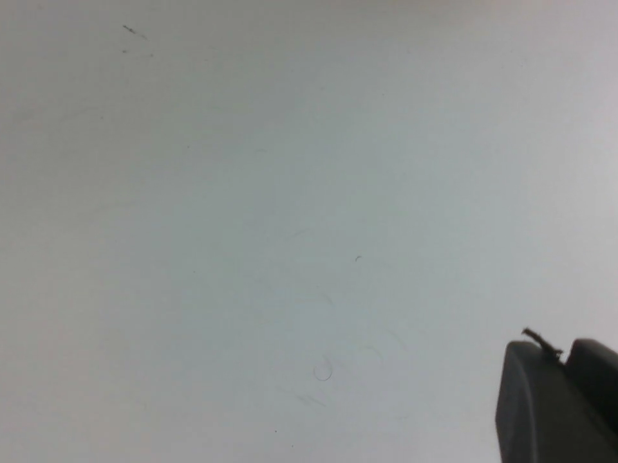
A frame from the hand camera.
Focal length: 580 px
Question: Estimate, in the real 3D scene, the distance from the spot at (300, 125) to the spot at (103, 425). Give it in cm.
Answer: 19.3 centimeters

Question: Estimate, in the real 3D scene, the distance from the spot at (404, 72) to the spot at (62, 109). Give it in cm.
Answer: 19.5 centimeters

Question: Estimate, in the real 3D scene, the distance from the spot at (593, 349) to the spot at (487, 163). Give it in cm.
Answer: 25.6 centimeters

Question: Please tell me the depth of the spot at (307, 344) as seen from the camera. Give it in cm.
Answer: 32.1 centimeters

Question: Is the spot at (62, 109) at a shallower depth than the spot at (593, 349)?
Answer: no

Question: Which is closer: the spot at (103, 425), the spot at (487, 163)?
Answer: the spot at (103, 425)

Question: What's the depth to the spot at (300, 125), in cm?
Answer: 33.7 centimeters

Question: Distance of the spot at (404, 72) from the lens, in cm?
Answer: 35.0 centimeters

